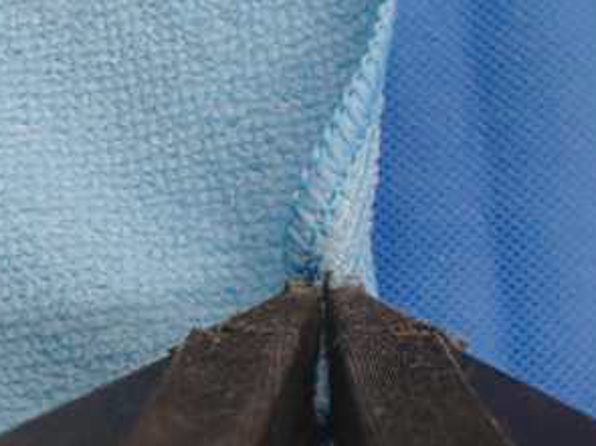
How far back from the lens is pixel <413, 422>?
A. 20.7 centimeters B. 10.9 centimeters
B

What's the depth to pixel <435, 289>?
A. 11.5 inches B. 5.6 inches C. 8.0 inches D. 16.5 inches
C

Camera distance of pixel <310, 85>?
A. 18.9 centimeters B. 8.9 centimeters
A

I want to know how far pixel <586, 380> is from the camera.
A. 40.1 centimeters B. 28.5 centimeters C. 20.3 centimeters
C

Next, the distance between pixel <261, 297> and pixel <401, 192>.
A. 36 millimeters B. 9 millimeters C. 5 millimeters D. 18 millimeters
A

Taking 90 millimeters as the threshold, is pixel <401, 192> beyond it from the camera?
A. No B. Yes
B

